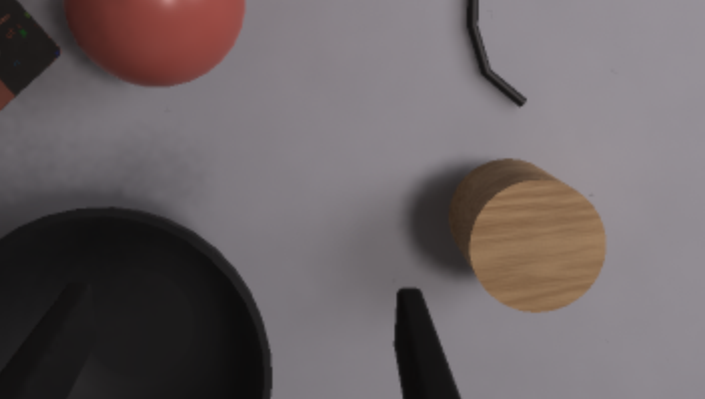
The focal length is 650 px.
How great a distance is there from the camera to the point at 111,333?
11.66 inches

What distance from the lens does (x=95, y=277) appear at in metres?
0.289

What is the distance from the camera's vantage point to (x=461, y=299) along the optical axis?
0.302 metres

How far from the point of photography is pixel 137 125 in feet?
0.908

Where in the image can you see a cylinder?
(527, 235)

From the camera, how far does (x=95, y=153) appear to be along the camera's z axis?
0.916ft

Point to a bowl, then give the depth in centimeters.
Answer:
[143,375], 30.2 centimeters

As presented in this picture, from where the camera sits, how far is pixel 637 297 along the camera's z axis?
12.02 inches

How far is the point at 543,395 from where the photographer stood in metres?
0.315
